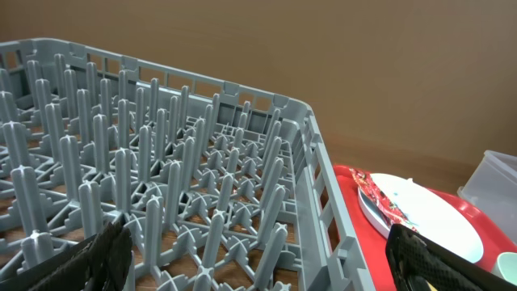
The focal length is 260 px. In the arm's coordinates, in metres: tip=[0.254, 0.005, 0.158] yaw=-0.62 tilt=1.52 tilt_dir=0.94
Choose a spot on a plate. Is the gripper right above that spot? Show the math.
Plate: at (440, 223)
Spot straight below the gripper: below the picture
Offset right in the picture ≈ 0.341 m
Offset up in the picture ≈ 0.237 m
Picture right, in the arm's axes = (cos(yaw), sin(yaw)) = (cos(-0.62), sin(-0.62)) = (0.814, -0.581)
Picture up, in the arm's axes = (-sin(yaw), cos(yaw)) = (0.581, 0.814)
Move = offset right · picture right + offset up · picture up = 0.341 · (0.814, -0.581) + 0.237 · (0.581, 0.814) = (0.415, -0.005) m
Goal = tip + move = (0.254, 0.005) + (0.415, -0.005) = (0.669, 0.000) m
Length of the move = √(0.415² + (-0.005)²) = 0.415 m
Lined up (within 0.02 m)? 0.415 ≥ 0.02, so no
